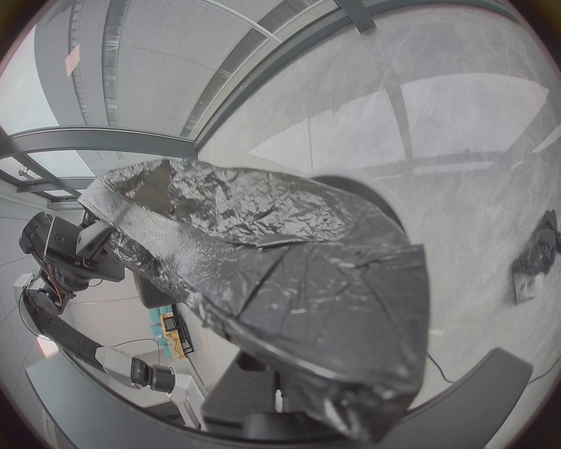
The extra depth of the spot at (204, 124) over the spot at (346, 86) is 65 cm.
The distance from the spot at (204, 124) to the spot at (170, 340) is 327 cm.
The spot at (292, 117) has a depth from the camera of 51 cm.
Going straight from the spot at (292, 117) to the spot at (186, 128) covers 101 cm.
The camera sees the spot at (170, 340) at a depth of 201 cm.
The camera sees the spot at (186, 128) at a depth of 102 cm.
